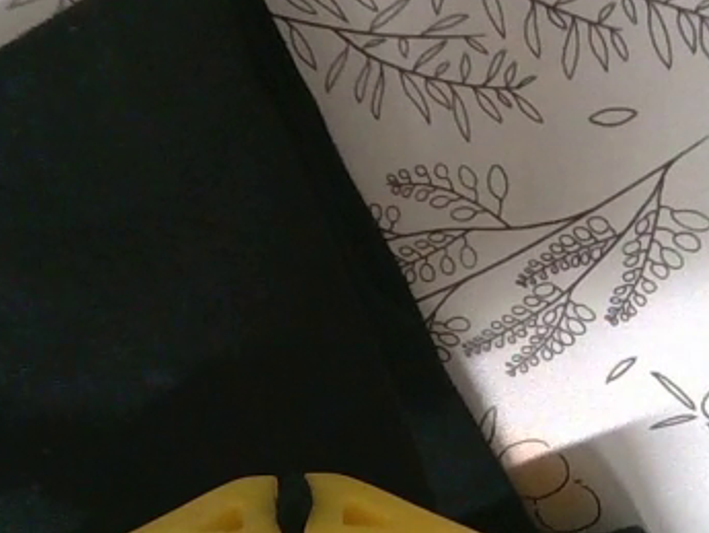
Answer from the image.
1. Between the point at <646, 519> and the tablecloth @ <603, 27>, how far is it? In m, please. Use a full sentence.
In the real scene, the tablecloth @ <603, 27> and the point at <646, 519> are separated by 0.072 meters, point to point.
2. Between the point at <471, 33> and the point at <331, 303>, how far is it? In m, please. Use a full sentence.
In the real scene, the point at <331, 303> and the point at <471, 33> are separated by 0.043 meters, point to point.
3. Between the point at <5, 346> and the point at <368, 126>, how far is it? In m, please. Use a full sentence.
In the real scene, the point at <368, 126> and the point at <5, 346> are separated by 0.070 meters, point to point.
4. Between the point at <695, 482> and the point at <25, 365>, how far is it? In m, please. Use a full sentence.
In the real scene, the point at <25, 365> and the point at <695, 482> are separated by 0.105 meters, point to point.
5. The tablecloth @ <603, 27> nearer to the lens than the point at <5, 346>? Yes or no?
yes
